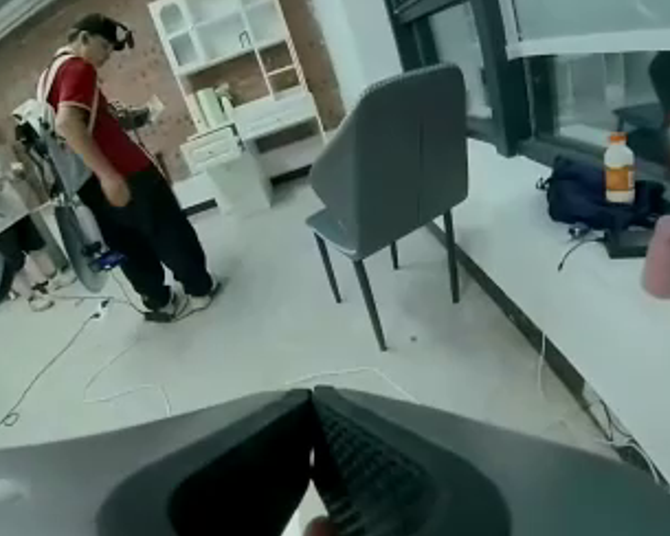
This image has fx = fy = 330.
**Question:** the camera and the grey chair near <389, 179> more than 30cm apart?
**Answer:** yes

**Question:** the camera and point <572, 407> more than 50cm apart?
**Answer:** yes

**Question:** the camera and point <288, 137> more than 140cm apart?
**Answer:** yes

